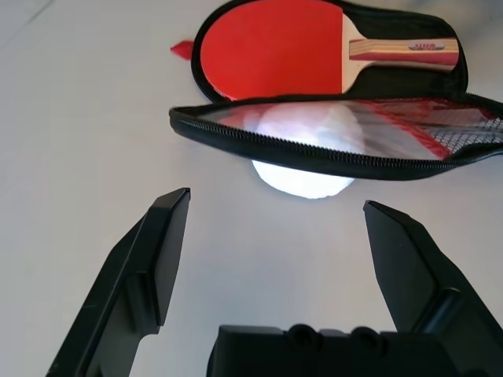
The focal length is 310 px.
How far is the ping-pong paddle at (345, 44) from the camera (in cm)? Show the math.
Physical span ≈ 25.4 cm
Endpoints: (201, 52), (455, 38)
Span in the image = √((455 − 201)² + (52 − 38)²) = 254 px
Distance = focal length × physical span ÷ span in the image = 310 × 25.4 ÷ 254 = 31.0 cm
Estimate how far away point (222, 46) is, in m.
0.334
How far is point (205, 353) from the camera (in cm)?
23.3
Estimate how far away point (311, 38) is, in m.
0.319
